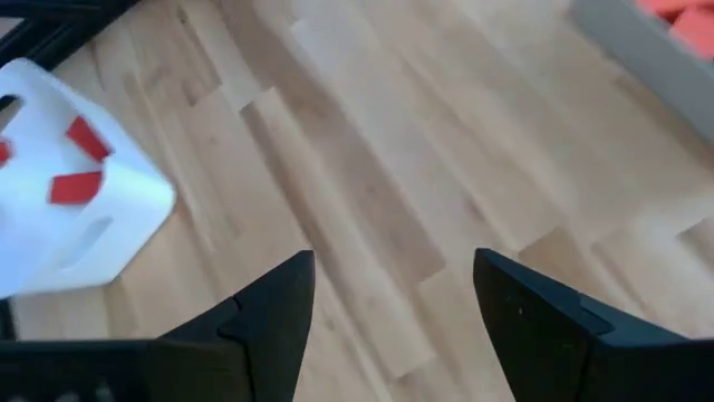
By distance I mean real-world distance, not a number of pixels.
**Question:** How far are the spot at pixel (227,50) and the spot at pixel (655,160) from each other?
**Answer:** ~0.397m

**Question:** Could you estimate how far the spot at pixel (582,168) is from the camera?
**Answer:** ~0.271m

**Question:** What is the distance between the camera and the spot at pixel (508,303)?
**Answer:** ~0.085m

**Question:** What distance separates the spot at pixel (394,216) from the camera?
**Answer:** ~0.298m

